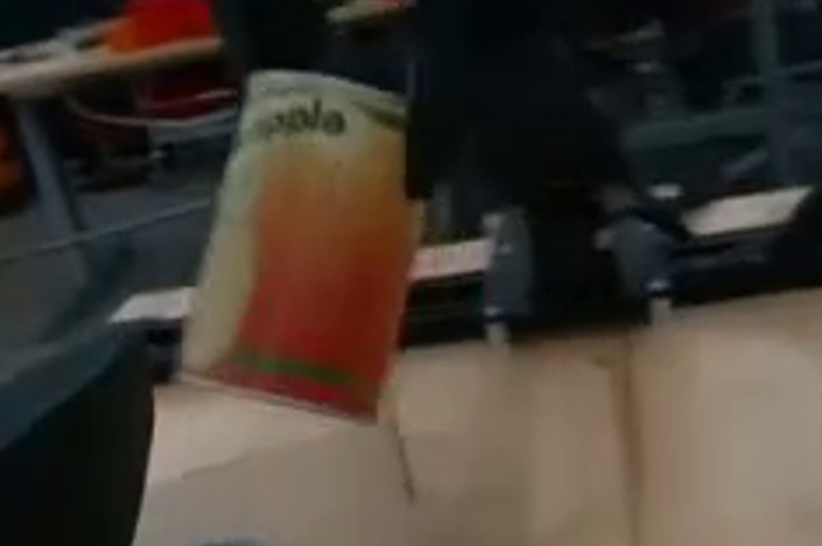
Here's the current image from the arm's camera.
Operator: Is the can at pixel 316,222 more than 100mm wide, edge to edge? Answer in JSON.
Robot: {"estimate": false}
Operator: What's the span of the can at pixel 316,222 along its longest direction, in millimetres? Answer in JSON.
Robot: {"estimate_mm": 99}
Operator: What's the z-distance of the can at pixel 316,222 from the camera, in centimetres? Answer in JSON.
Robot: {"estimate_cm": 34}
